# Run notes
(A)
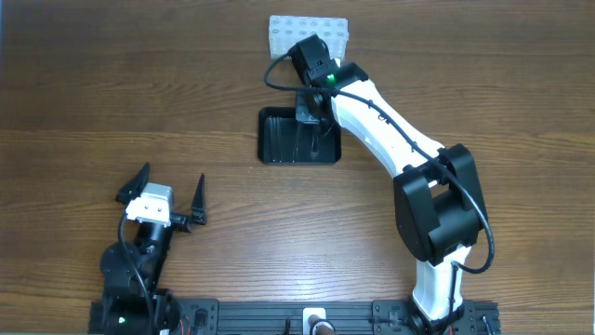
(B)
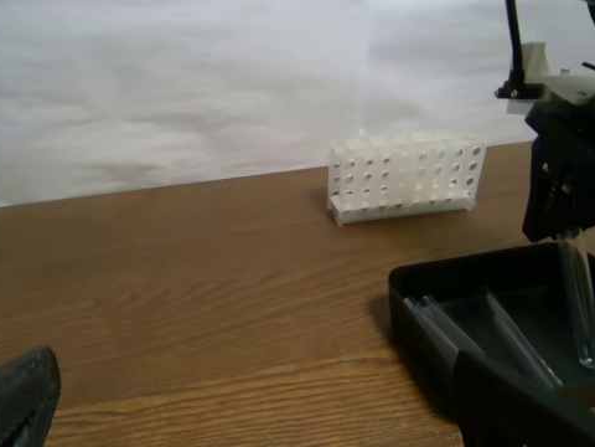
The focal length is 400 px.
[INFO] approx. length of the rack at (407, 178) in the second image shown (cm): 19.3
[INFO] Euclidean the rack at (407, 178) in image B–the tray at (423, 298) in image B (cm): 18.1
